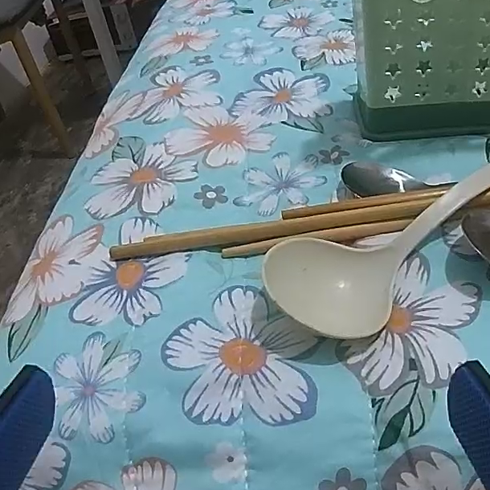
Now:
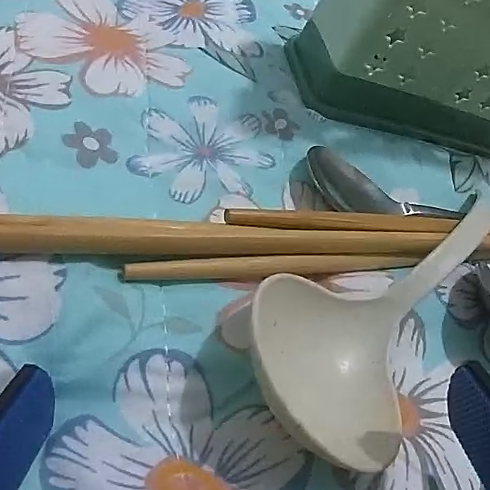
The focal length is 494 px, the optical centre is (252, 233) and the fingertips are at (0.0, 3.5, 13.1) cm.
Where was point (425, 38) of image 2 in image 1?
[416, 61]
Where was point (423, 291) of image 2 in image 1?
[418, 237]
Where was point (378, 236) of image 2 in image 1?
[384, 208]
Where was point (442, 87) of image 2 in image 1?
[456, 90]
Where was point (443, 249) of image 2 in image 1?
[434, 207]
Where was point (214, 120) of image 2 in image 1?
[287, 165]
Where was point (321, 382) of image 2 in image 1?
[319, 291]
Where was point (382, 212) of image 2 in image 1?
[391, 192]
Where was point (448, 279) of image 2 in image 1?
[446, 228]
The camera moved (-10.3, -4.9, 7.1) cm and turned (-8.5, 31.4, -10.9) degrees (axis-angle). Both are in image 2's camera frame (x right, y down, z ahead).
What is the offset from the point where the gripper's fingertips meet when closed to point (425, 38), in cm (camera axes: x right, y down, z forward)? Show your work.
Match in image 1: (416, 61)
Lens distortion: significant, but it mostly cancels in the depth
With the camera's turn undone = (416, 61) rotated by (8.5, -31.4, 10.9) degrees = (178, -8)
Shift in x = 178 − 425 = -247 px
Pixels from centre = 178 − 252 = -74 px
Depth = (focal length × move right − pixels from centre × move ahead) ÷ shift = (494 × (-10.3) − (-74) × 7.1) ÷ (-247) = (-5088.2 − (-525.4)) ÷ (-247) = -4562.8 ÷ (-247) = 18.5 cm
Right of the camera ≈ 7.2 cm
Down from the camera ≈ -8.1 cm
From the fingertips = (right, down, depth) − fingertips = (7.2, -8.1, 18.5) − (0.0, 3.5, 13.1) = (7.2, -11.6, 5.4) cm
Between the fingers? no
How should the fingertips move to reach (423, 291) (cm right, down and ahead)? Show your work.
Match in image 1: (418, 237)
Lens distortion: small
With the camera's turn undone = (418, 237) rotated by (8.5, -31.4, 10.9) degrees = (144, 168)
Shift in x = 144 − 423 = -279 px
Pixels from centre = 144 − 252 = -108 px
Depth = (focal length × move right − pixels from centre × move ahead) ÷ shift = (494 × (-10.3) − (-108) × 7.1) ÷ (-279) = (-5088.2 − (-766.8)) ÷ (-279) = -4321.4 ÷ (-279) = 15.5 cm
Right of the camera ≈ 5.6 cm
Down from the camera ≈ 1.9 cm
From the fingertips = (right, down, depth) − fingertips = (5.6, 1.9, 15.5) − (0.0, 3.5, 13.1) = (5.6, -1.6, 2.4) cm
Between the fingers? no
